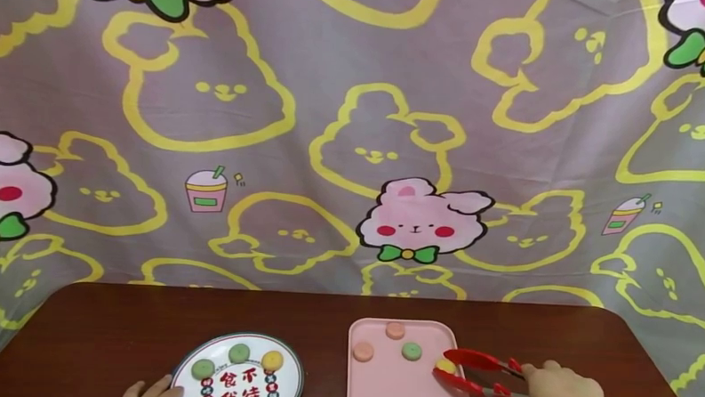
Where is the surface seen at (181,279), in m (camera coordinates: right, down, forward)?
(-0.298, 0.159, 0.732)

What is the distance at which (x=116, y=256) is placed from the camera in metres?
0.71

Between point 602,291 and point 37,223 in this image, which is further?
point 602,291

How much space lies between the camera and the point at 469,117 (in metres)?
0.51

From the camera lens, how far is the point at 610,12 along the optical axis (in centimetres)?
44.9

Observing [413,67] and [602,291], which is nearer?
[413,67]

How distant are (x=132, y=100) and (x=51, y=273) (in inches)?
15.92

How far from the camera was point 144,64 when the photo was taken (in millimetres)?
484

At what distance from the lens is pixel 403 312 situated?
721 millimetres

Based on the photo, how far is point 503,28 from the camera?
0.44m

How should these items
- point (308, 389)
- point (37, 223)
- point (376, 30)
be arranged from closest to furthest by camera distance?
1. point (376, 30)
2. point (308, 389)
3. point (37, 223)

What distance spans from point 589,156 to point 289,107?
1.255ft

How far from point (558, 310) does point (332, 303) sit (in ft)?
1.40

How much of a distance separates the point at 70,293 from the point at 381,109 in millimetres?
606

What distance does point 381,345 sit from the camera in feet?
2.09

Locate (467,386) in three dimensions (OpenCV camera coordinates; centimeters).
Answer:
(15.8, 28.6, 54.9)

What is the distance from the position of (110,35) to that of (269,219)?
0.32m

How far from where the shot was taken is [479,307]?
0.75 m

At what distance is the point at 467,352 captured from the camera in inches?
23.05

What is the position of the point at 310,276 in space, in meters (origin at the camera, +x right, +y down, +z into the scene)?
(-0.073, 0.152, 0.723)

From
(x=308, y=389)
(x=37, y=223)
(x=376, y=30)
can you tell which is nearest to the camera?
(x=376, y=30)

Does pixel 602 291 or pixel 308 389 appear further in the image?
pixel 602 291

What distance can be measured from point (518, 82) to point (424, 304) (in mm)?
450
